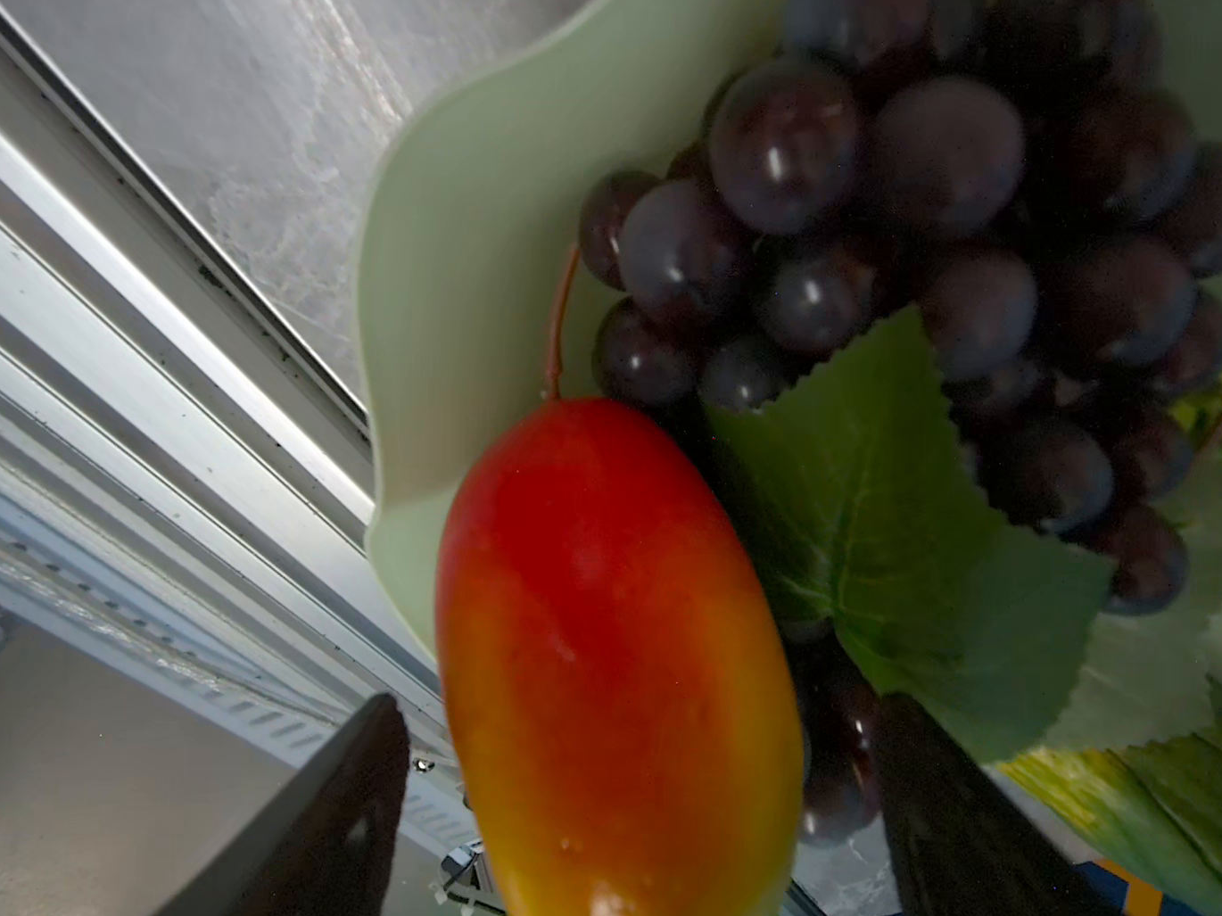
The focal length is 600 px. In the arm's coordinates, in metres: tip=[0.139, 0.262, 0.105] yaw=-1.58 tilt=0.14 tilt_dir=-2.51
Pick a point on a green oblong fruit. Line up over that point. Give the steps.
Green oblong fruit: pixel (1202, 826)
Spot straight below the gripper: (627, 380)
Error right in the image ~ 0.121 m
Error up in the image ~ -0.052 m
Image right, in the arm's axes = (cos(yaw), sin(yaw)) = (cos(-1.58), sin(-1.58)) = (-0.009, -1.000)
Image up, in the arm's axes = (-sin(yaw), cos(yaw)) = (1.000, -0.009)
Move = error right * image right + error up * image up = 0.121 * (-0.009, -1.000) + (-0.052) * (1.000, -0.009) = (-0.053, -0.121) m
New position = tip + move = (0.139, 0.262) + (-0.053, -0.121) = (0.086, 0.141) m
Length of the move = sqrt((-0.053)**2 + (-0.121)**2) = 0.132 m
Already lined up (within 0.02 m)? 0.132 >= 0.02, so no
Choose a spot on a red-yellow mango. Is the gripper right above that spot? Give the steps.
Red-yellow mango: pixel (620, 650)
Spot straight below the gripper: (627, 380)
Error right in the image ~ -0.005 m
Error up in the image ~ 0.029 m (measured in the arm's xy plane; from this camera angle, the point appears below the landing spot)
Image right, in the arm's axes = (cos(yaw), sin(yaw)) = (cos(-1.58), sin(-1.58)) = (-0.009, -1.000)
Image up, in the arm's axes = (-sin(yaw), cos(yaw)) = (1.000, -0.009)
Move = error right * image right + error up * image up = -0.005 * (-0.009, -1.000) + 0.029 * (1.000, -0.009) = (0.029, 0.005) m
New position = tip + move = (0.139, 0.262) + (0.029, 0.005) = (0.168, 0.267) m
Length of the move = sqrt(0.029**2 + 0.005**2) = 0.029 m
Lined up (within 0.02 m)? 0.029 >= 0.02, so no
